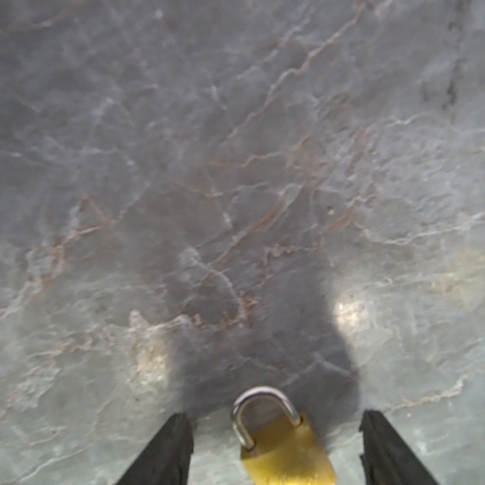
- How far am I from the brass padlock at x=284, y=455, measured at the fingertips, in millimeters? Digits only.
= 9
